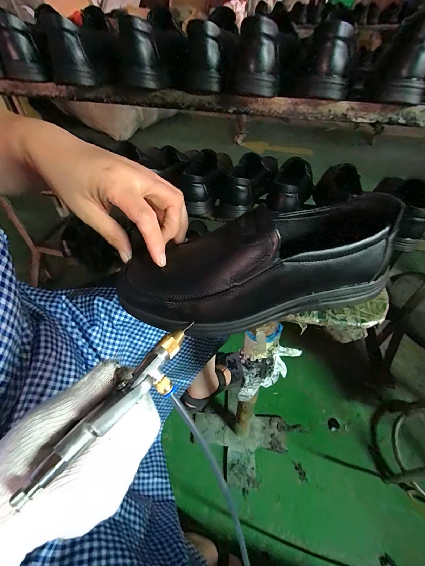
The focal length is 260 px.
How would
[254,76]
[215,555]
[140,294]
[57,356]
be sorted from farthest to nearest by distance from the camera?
[215,555] > [254,76] > [57,356] > [140,294]

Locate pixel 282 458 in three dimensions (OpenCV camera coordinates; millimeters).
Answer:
(200, 502, 731)

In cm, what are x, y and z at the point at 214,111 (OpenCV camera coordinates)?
(0.3, -31.9, 47.6)

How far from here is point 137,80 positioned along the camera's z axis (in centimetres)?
46.0

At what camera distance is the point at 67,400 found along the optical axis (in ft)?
0.551

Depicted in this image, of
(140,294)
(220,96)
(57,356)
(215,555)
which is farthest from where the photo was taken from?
(215,555)

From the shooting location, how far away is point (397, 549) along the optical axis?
2.013 ft

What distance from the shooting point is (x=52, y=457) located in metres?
0.148

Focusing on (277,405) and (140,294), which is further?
(277,405)

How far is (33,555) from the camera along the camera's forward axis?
10.03 inches

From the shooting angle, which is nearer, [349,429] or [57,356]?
[57,356]

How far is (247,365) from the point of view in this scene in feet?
1.287

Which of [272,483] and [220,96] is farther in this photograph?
[272,483]

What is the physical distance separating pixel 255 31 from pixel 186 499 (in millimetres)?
992

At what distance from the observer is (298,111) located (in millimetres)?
437

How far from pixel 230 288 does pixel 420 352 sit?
1.095m

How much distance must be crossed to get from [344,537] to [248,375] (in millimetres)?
581

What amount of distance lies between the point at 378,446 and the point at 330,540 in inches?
10.81

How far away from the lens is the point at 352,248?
0.210m

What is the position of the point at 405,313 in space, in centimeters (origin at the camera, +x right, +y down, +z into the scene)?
(55.1, 8.6, 73.4)

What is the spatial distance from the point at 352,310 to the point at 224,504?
2.124ft

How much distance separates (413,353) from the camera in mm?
945

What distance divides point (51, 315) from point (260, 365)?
331mm
